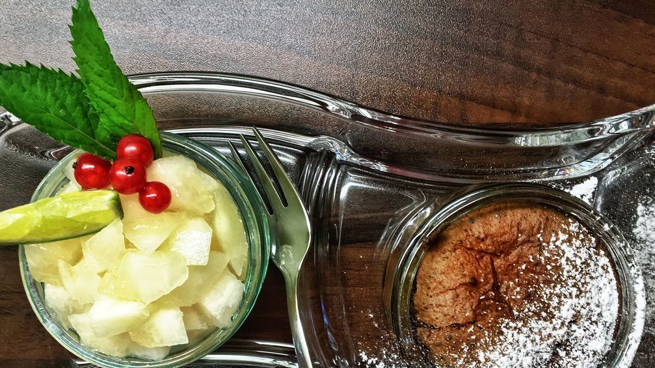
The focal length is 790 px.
required jaw opening for the glass jar of fruit at [154, 266]: 7.5 cm
distance camera to the mint sprig at [73, 95]: 23.7 cm
the lime wedge at [49, 218] camera range: 22.1 cm
